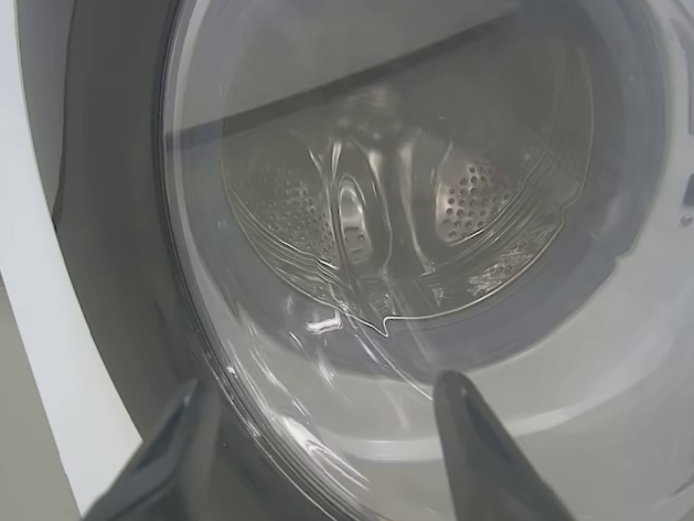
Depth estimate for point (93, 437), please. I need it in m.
0.449 m
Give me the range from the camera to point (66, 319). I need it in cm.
40.0 cm
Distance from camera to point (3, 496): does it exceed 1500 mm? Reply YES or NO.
NO
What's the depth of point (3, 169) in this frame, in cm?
34.8 cm
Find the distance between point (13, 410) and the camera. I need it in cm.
79.6 cm
